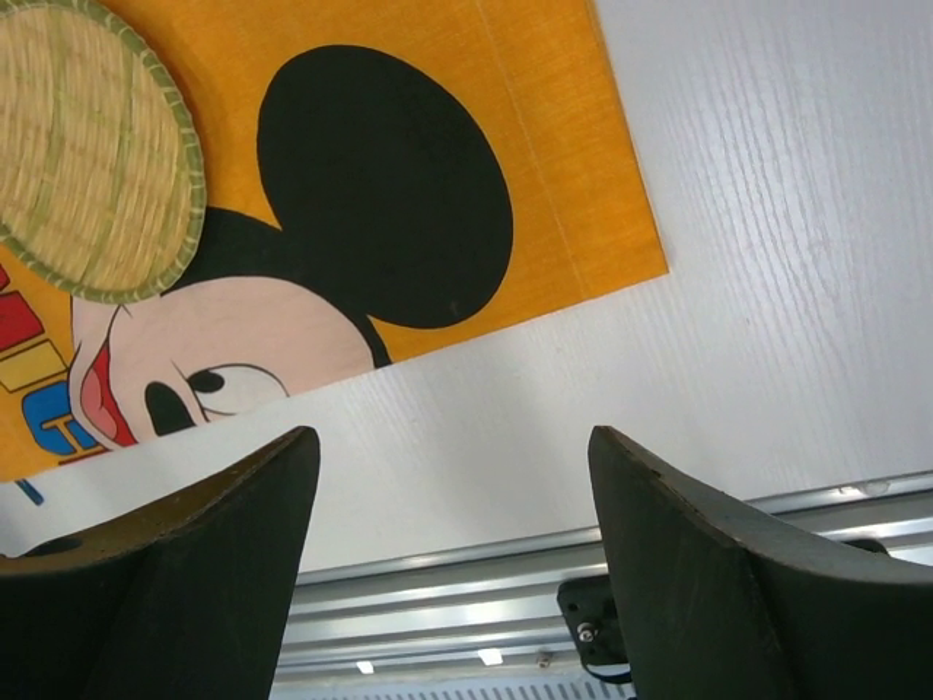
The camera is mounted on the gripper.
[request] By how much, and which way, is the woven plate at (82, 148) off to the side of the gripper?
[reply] Roughly 23.2cm left for the woven plate at (82, 148).
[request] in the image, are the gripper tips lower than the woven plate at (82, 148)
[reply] Yes.
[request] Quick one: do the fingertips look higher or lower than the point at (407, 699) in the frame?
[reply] In the frame, the fingertips appear higher than the point at (407, 699).
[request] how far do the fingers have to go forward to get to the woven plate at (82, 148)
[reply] 24.1cm forward.
